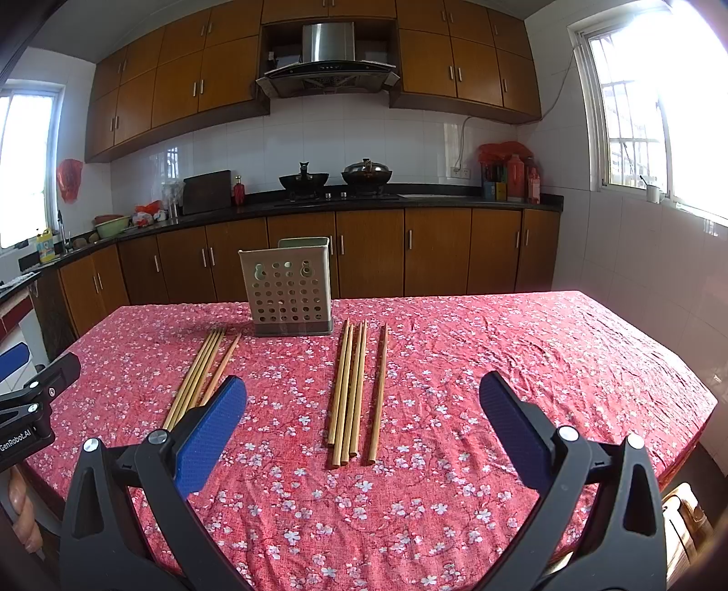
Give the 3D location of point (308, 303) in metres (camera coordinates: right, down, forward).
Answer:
(-0.084, 0.012, 0.424)

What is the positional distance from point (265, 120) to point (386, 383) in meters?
2.12

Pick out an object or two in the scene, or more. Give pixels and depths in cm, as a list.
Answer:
- pale perforated utensil holder (289,287): 41.0 cm
- cloth (546,364): 33.5 cm

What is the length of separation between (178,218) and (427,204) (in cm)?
170.7

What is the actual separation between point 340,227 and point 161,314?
3.710ft

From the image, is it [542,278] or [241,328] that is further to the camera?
[542,278]

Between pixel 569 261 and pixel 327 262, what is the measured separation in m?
1.90

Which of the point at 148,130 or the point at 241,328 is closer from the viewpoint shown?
the point at 241,328

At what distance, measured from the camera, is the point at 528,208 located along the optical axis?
1553 millimetres

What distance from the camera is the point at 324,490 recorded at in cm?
19.3

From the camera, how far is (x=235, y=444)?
23.3 centimetres

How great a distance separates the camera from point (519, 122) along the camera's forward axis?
1747 mm

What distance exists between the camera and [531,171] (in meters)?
1.59

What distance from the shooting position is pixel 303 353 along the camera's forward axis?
397 millimetres

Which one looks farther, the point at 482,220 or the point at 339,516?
the point at 482,220

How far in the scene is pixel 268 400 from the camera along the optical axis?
29.8 centimetres

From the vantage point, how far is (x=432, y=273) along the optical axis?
1.67m

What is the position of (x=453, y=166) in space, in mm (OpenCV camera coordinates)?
(710, -1015, 1971)
